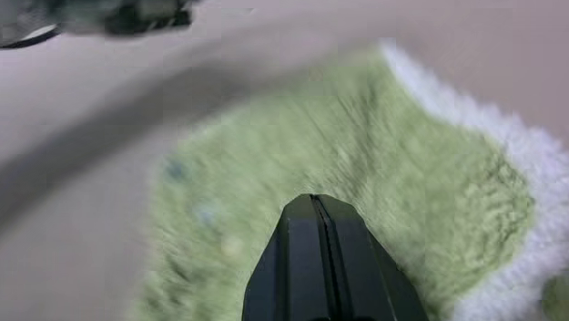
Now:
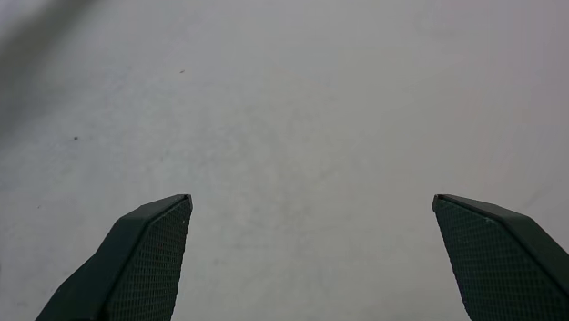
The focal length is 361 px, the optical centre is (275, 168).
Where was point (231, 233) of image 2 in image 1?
hidden
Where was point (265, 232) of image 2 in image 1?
hidden
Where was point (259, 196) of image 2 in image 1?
hidden
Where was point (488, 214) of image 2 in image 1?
on the gripper
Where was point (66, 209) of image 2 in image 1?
[64, 254]
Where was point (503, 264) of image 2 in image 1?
on the gripper
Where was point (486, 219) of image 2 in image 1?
on the gripper
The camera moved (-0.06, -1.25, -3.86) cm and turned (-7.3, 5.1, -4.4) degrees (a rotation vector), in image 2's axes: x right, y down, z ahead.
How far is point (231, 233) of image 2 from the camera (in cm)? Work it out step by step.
Same point in image 1: hidden, so can't triangulate
Estimated depth ≈ 18.6 cm
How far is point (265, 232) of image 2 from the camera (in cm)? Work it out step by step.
Same point in image 1: hidden, so can't triangulate
Estimated depth ≈ 18.4 cm
